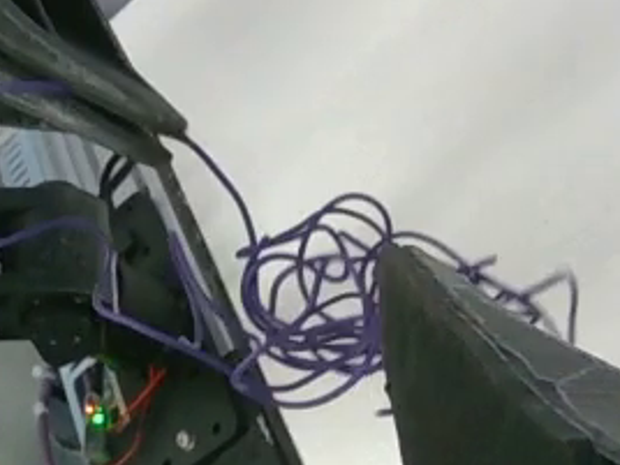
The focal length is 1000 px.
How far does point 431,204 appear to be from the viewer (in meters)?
0.575

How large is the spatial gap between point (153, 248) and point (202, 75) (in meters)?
0.135

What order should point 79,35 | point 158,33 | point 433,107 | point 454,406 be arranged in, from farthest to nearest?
point 158,33 → point 433,107 → point 79,35 → point 454,406

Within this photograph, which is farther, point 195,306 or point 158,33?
point 158,33

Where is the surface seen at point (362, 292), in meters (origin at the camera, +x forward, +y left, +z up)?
(0.579, -0.027, -0.033)

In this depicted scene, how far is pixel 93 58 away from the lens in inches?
9.19

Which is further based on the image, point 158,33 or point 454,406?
point 158,33

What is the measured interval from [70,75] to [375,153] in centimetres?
39.7

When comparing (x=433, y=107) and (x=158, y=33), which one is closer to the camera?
(x=433, y=107)

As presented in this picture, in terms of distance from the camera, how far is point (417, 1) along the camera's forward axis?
63.0 cm

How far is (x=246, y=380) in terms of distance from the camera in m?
0.596

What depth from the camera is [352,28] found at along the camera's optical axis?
650 millimetres

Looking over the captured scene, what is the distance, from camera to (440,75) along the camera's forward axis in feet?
1.976

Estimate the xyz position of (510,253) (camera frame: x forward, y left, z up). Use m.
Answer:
(0.540, -0.102, -0.010)

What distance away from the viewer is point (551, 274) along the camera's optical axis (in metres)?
0.524

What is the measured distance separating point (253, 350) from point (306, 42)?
21.0cm

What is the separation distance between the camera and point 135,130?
0.747 feet

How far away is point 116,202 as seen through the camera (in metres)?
0.709

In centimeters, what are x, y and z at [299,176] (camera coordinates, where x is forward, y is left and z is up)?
(63.2, 0.8, 3.5)

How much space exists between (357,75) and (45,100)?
1.406 ft

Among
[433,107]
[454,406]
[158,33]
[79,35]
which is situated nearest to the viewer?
[454,406]

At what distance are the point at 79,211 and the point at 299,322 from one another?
144mm

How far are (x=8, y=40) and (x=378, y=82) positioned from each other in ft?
1.385
